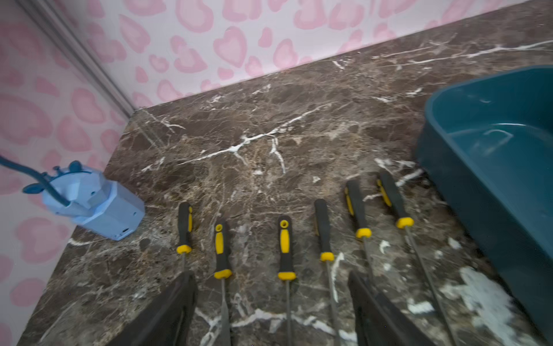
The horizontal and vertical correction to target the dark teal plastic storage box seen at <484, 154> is 0.247 metres to the right and 0.005 metres up.
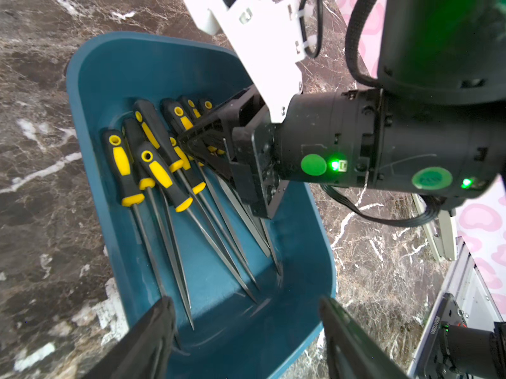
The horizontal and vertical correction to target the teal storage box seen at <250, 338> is 0.003 metres to the right and 0.100 metres down.
